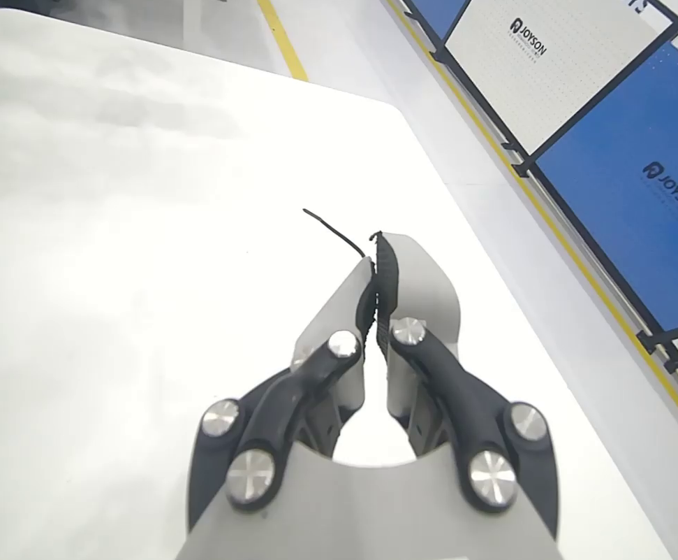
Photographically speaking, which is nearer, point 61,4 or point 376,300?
point 376,300

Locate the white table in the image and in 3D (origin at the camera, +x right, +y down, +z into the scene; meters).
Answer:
[138, 202], at (-0.191, -0.077, 0.331)

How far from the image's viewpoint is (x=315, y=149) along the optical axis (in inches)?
18.48

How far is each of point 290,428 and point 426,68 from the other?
2.899 metres

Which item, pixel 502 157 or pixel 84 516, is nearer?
pixel 84 516

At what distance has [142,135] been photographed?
0.368 m

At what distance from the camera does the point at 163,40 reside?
1.431 metres

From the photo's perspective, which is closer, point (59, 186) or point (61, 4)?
point (59, 186)

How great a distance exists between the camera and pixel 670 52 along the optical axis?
1.343 meters

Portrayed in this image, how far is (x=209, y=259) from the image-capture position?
0.330m

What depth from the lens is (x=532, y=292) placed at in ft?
5.084

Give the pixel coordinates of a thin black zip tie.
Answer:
(334, 231)

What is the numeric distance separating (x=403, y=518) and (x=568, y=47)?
8.734 feet

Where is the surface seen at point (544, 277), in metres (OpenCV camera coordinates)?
(1.179, -0.017, 1.645)

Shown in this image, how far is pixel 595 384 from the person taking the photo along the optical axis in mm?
1407

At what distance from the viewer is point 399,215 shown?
0.472 meters

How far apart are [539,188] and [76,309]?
256.7 centimetres

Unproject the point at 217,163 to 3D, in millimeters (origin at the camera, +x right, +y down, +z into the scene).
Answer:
(-139, -139, 390)

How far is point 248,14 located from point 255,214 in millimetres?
1944
